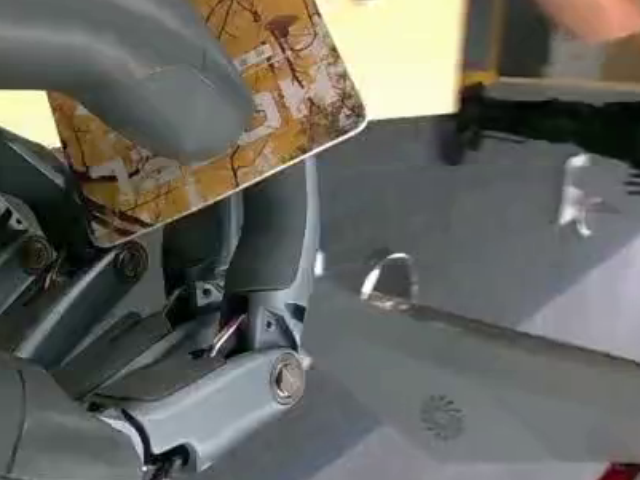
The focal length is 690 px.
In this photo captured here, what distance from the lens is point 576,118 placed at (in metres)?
2.172

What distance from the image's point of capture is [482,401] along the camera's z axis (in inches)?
54.08

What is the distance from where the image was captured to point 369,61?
19.86 inches

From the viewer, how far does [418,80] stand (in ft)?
1.851

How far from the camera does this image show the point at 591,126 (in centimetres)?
213.6

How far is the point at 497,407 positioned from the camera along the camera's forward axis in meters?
1.358
